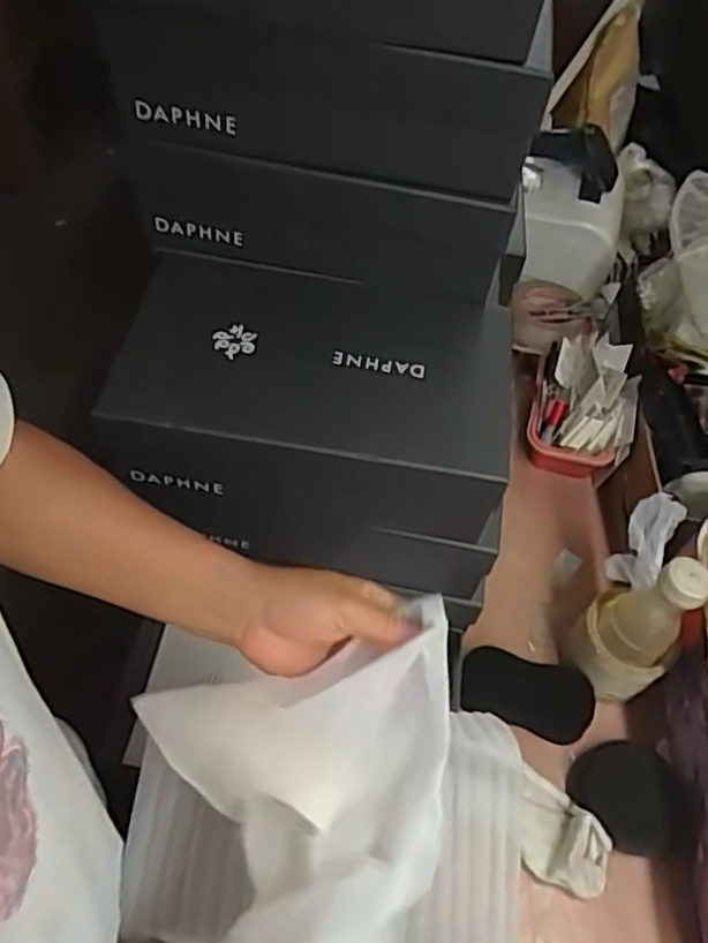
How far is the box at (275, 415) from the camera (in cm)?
60.9
